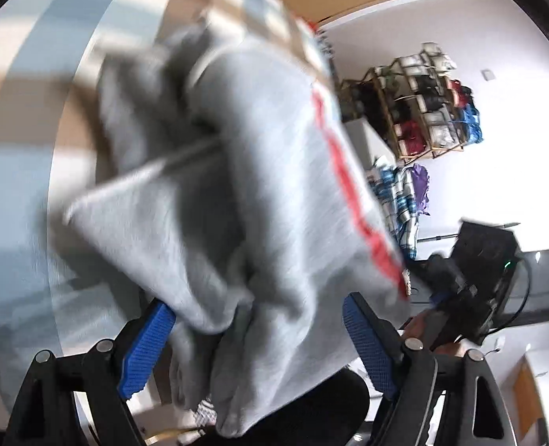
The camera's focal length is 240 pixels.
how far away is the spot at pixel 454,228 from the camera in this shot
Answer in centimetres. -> Roughly 112.6 cm
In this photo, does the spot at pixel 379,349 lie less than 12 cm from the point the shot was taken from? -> Yep
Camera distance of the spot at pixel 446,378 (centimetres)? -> Roughly 5.3 cm
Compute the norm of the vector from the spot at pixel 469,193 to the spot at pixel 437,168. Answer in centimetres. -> Roughly 23.3 cm
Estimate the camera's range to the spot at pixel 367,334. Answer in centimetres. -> Roughly 8.3 cm
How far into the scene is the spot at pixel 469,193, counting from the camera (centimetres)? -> Roughly 105.0 cm
